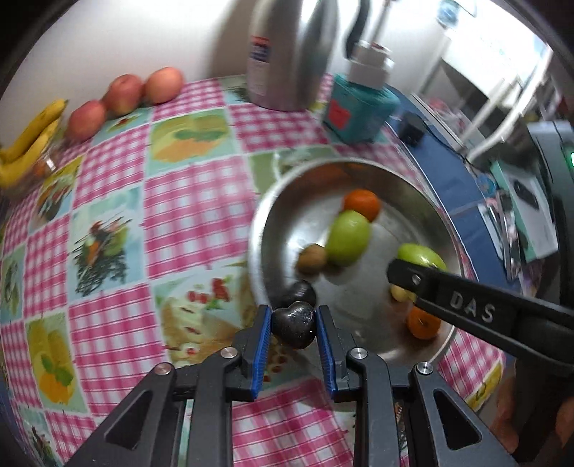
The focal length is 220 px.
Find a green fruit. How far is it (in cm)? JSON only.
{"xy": [349, 234], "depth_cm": 18.4}
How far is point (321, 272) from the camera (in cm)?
20.7
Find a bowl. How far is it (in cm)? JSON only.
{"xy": [296, 214], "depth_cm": 21.8}
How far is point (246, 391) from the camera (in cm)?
6.1
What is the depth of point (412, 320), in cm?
18.7
